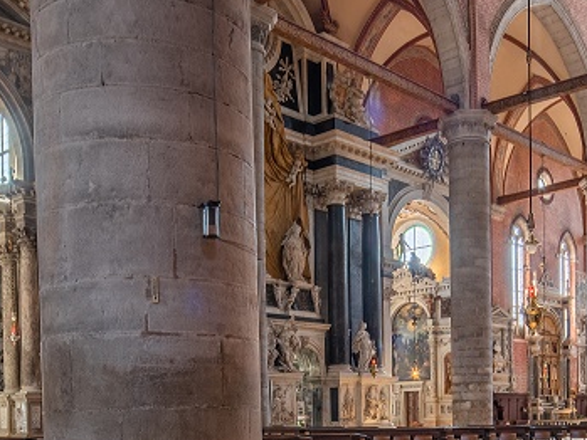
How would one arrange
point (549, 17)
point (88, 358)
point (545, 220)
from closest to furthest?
point (88, 358)
point (549, 17)
point (545, 220)

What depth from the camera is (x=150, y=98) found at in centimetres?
526

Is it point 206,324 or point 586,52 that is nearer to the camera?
point 206,324

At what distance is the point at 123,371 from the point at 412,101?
2957cm

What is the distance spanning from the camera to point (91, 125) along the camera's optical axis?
5.25m

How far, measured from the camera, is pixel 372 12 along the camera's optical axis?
28.2 metres

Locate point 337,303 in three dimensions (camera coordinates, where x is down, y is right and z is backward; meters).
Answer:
(2.14, 1.16, -28.01)

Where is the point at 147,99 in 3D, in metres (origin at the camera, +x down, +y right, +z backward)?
(-0.59, -0.70, -5.25)

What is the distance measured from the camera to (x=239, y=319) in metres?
5.51

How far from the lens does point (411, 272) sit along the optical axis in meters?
33.2

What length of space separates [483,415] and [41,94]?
16969 mm

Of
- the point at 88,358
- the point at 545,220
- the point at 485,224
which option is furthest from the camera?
the point at 545,220

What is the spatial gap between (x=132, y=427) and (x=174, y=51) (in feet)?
5.95

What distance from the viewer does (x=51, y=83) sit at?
540 centimetres

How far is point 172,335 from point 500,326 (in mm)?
29359

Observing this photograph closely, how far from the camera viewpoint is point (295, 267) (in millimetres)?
27337

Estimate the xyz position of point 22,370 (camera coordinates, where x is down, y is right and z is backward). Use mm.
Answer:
(3315, -5974, -24769)

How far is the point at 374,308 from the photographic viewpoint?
29.1 meters

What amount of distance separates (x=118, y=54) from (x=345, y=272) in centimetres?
2323

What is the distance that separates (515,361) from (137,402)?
102 feet

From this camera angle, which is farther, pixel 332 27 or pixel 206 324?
pixel 332 27

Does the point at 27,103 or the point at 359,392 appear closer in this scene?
the point at 27,103

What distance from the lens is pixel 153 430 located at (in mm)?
5204
